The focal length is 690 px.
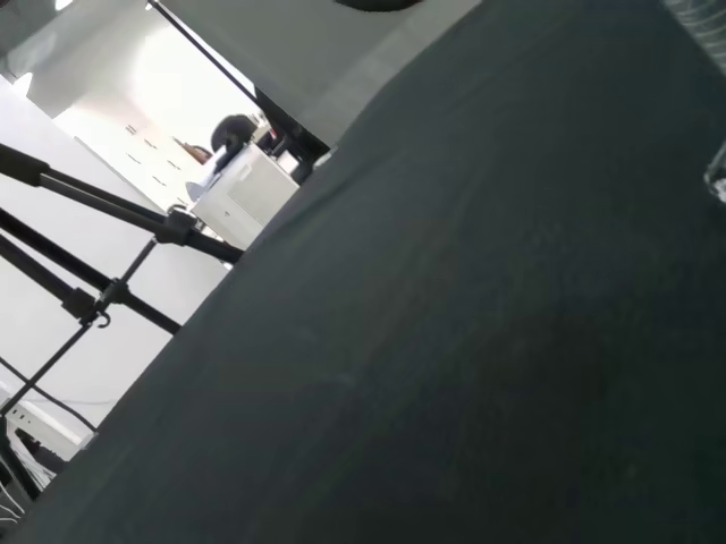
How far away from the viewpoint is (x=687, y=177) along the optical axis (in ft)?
0.613

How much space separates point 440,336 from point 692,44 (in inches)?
5.46

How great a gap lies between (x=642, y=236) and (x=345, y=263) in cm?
23.3

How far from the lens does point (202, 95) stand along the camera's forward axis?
6.719 m

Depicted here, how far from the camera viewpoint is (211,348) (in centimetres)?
52.0

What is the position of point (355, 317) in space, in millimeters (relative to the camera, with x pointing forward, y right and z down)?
(314, -5, 20)

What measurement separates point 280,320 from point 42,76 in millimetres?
6748

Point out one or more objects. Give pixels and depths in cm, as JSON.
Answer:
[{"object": "white cabinet", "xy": [244, 187], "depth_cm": 268.5}, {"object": "black cloth", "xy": [477, 340], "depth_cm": 21.0}, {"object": "black tripod", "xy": [102, 300], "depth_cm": 92.8}]

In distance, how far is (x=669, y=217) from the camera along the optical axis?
0.590 ft

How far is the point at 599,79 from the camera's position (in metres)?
0.297

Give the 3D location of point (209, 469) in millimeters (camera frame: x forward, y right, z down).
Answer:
(317, -71, 90)

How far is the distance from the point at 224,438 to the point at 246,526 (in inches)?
3.84

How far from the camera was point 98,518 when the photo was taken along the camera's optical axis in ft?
1.340

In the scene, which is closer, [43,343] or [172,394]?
[172,394]

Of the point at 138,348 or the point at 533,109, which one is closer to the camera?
the point at 533,109

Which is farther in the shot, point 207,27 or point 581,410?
point 207,27

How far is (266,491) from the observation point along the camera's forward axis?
25.0 centimetres

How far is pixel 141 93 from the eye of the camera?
21.666 ft
